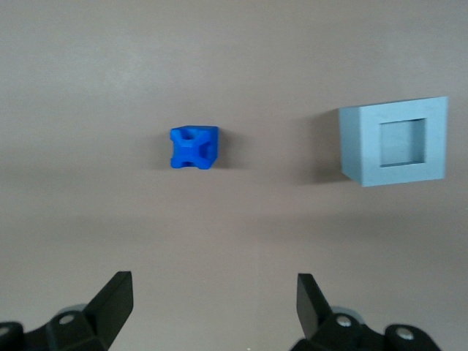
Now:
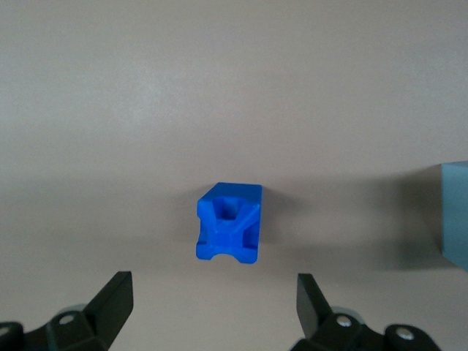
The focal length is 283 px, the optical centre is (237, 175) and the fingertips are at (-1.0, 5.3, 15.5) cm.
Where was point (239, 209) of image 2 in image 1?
[197, 133]
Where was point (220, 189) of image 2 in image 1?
[186, 126]
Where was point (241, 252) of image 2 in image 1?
[199, 161]
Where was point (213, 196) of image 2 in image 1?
[180, 128]
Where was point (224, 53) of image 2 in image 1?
[187, 30]
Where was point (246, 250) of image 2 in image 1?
[202, 159]
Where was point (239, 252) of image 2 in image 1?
[197, 161]
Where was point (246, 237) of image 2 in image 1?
[202, 151]
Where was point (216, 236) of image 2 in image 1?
[182, 149]
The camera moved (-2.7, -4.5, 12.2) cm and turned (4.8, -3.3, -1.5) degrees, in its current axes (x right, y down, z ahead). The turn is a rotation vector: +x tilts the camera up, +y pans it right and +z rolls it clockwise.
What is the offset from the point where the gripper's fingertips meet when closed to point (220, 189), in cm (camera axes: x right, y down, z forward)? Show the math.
In image 1: (186, 126)
Lens distortion: small
With the camera's turn undone = (186, 126) rotated by (-4.8, 3.3, 1.5) degrees = (204, 149)
Shift in y = 149 - 189 = -40 px
Pixels from centre = 149 - 175 = -26 px
Depth = (focal length × move down - pixels from centre × move ahead) / shift = (283 × (-4.5) - (-26) × 12.2) / (-40) = (-1273.5 - (-317.2)) / (-40) = -956.3 / (-40) = 23.9 cm
Right of the camera = (x - centre x) × depth / focal length = (220 - 237) × 23.9 / 283 = -1.4 cm
Down from the camera = (y - centre y) × depth / focal length = (189 - 175) × 23.9 / 283 = 1.2 cm
From the fingertips = (right, down, depth) - fingertips = (-1.4, 1.2, 23.9) - (-1.0, 5.3, 15.5) = (-0.4, -4.1, 8.4) cm
If I closed now, would that point be between the fingertips? no
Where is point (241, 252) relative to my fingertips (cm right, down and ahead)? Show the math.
In image 1: (199, 161)
Lens distortion: small
With the camera's turn undone = (199, 161) rotated by (-4.8, 3.3, 1.5) degrees = (216, 184)
Shift in y = 184 - 252 = -68 px
Pixels from centre = 184 - 175 = 9 px
Depth = (focal length × move down - pixels from centre × move ahead) / shift = (283 × (-4.5) - 9 × 12.2) / (-68) = (-1273.5 - 109.8) / (-68) = -1383.3 / (-68) = 20.3 cm
Right of the camera = (x - centre x) × depth / focal length = (241 - 237) × 20.3 / 283 = 0.3 cm
Down from the camera = (y - centre y) × depth / focal length = (252 - 175) × 20.3 / 283 = 5.5 cm
From the fingertips = (right, down, depth) - fingertips = (0.3, 5.5, 20.3) - (-1.0, 5.3, 15.5) = (1.3, 0.2, 4.8) cm
If I closed now, would that point be between the fingertips? no
